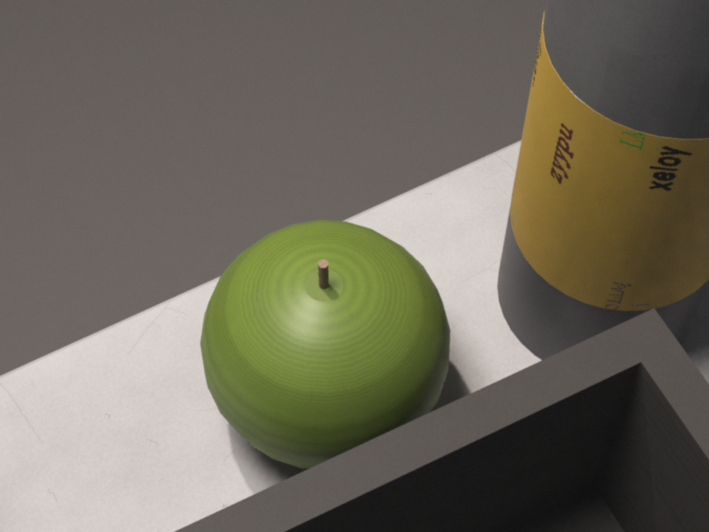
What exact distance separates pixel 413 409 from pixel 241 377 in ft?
0.147

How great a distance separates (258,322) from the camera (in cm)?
33.7

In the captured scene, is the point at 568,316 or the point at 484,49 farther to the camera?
the point at 484,49

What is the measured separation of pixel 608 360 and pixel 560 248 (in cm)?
4.5

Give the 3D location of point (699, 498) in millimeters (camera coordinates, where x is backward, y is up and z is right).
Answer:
(-312, -54, 80)

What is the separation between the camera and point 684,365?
31.1 centimetres

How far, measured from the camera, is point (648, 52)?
10.89 inches

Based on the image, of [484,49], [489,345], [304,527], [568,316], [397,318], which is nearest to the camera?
[304,527]

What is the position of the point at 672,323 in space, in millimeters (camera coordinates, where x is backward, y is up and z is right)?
(-372, -16, 88)

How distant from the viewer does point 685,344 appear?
1.309ft

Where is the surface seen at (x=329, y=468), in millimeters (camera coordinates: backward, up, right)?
(-297, -45, -6)

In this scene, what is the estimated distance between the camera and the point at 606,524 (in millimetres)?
366

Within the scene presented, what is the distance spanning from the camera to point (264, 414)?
339 mm

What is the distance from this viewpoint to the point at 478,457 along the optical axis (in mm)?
311

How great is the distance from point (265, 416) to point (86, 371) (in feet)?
0.259

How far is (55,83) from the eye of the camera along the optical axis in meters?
1.446

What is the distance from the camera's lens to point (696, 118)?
0.948 feet

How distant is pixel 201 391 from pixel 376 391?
7.5 cm

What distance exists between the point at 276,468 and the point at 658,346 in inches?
4.68

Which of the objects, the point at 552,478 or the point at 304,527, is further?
the point at 552,478

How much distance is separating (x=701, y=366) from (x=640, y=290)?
58 mm

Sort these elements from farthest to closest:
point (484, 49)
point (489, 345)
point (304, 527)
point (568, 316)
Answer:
point (484, 49) → point (489, 345) → point (568, 316) → point (304, 527)
